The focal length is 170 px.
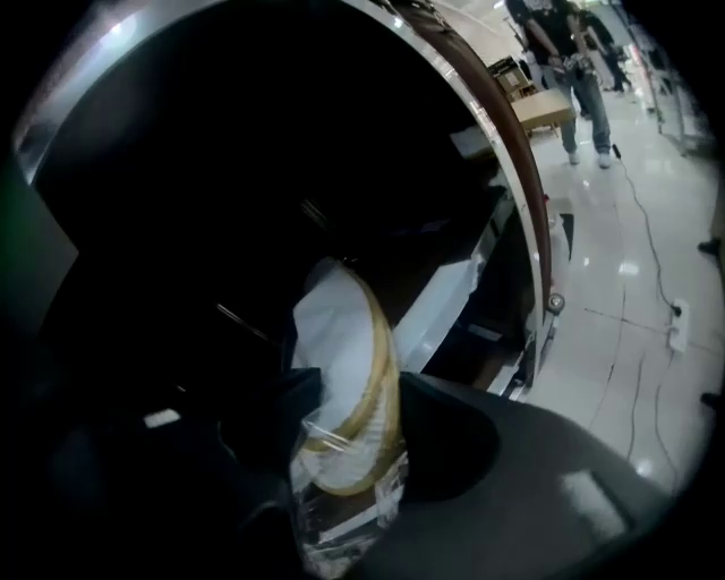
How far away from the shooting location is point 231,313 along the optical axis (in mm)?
381

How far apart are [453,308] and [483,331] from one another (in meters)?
0.318

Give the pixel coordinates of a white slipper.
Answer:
(339, 363)

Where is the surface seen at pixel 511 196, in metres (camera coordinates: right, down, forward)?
(0.123, -0.077, 0.105)

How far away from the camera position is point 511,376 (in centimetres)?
24.4

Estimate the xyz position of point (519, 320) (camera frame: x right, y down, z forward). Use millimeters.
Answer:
(243, 48, 210)

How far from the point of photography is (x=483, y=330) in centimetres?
33.1

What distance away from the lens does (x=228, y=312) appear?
376 mm

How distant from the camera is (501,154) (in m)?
0.080

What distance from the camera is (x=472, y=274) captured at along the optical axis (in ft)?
0.350

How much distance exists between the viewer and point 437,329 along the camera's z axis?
0.332 feet

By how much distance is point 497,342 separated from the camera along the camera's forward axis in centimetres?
29.2
